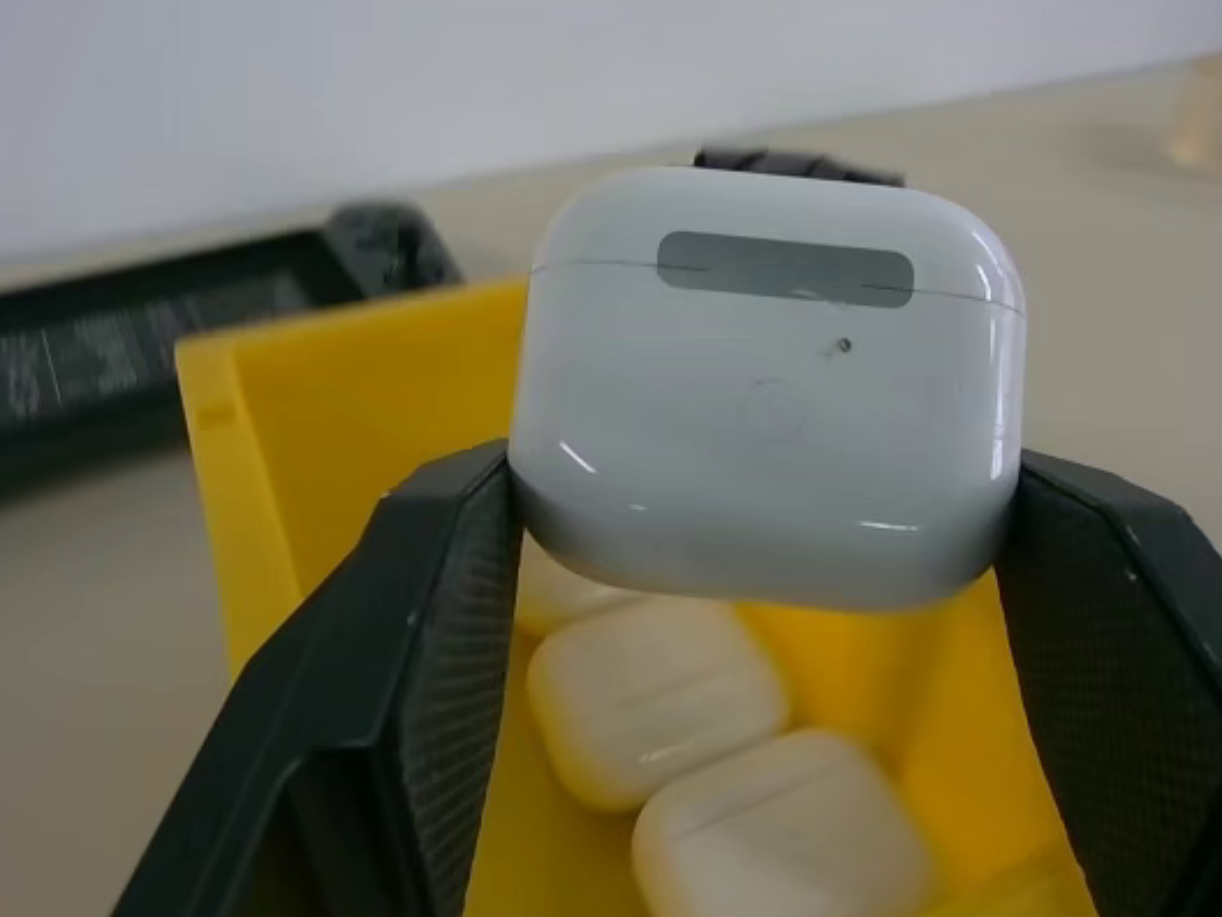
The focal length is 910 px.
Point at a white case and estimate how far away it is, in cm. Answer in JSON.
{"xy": [753, 417], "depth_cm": 9.0}
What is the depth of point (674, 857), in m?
0.186
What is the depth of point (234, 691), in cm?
6.2
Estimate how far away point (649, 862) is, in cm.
18.8
